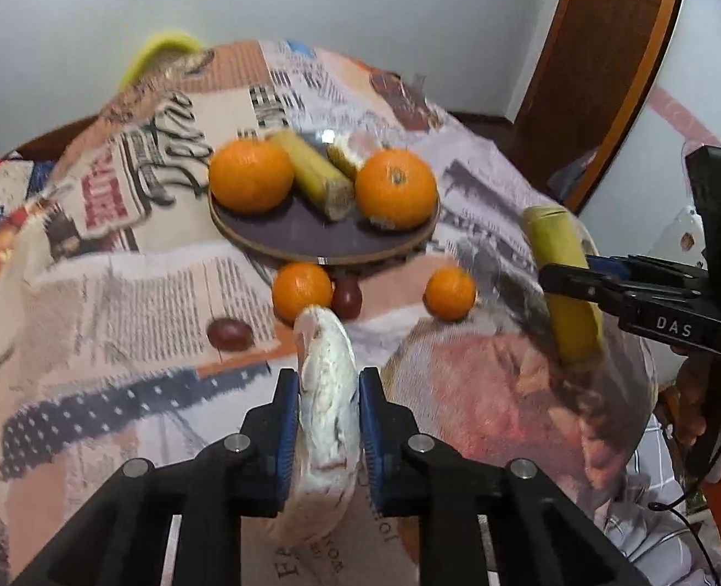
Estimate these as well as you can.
The distance from the camera to pixel 394,7 is 115 centimeters.
The distance from the camera to pixel 348,280 is 21 centimeters.
The distance from the camera to pixel 219,265 is 21 centimeters.
The distance from the camera to pixel 506,217 is 32 centimeters.
The distance from the camera to pixel 555,322 is 20 centimeters.
